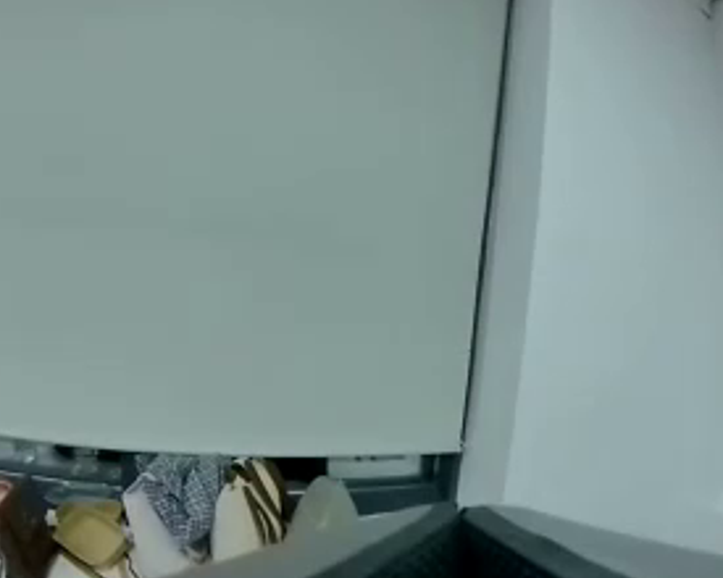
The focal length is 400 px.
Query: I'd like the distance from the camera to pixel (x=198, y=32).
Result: 0.966 m
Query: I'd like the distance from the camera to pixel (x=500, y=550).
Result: 0.078 m
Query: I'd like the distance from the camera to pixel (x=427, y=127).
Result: 1.113 m
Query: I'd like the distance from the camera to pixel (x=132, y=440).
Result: 0.904 m
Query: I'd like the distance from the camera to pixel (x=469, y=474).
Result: 1.088 m
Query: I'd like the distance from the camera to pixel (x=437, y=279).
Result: 1.109 m
